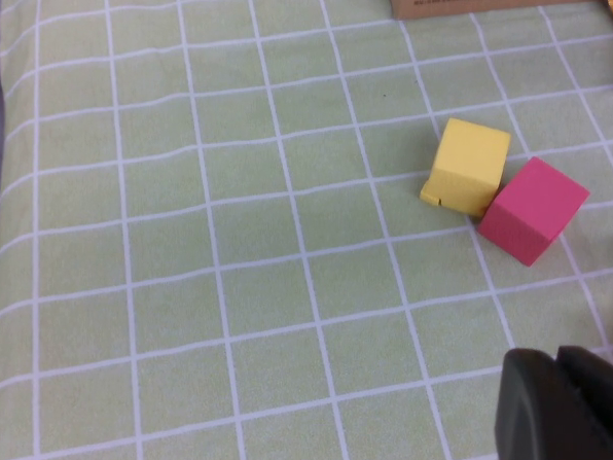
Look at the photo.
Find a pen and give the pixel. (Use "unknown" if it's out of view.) unknown
How much distance separates the camera from the yellow block? Use centimeters. Just the number. (Use "unknown" if it's out of view.) 33.5
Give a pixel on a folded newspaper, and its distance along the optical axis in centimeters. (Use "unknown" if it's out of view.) unknown
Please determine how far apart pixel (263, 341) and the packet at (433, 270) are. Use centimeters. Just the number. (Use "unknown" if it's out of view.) unknown
